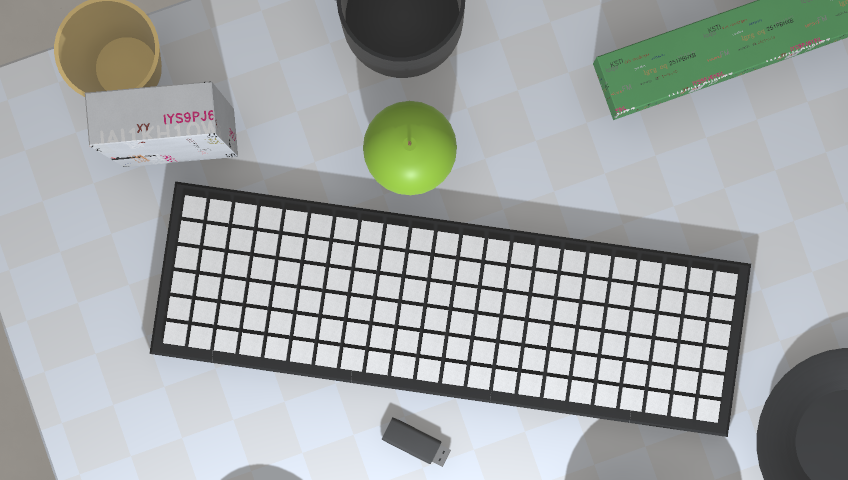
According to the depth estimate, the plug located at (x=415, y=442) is 163 cm from the camera.
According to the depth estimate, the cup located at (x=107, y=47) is 165 cm from the camera.
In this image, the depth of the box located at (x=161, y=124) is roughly 148 cm.
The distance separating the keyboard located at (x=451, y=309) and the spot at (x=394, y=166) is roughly 12 cm.
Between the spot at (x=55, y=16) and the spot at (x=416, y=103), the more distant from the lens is the spot at (x=55, y=16).
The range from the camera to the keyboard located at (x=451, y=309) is 163 cm.
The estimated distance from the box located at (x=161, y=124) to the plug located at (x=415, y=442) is 32 cm.
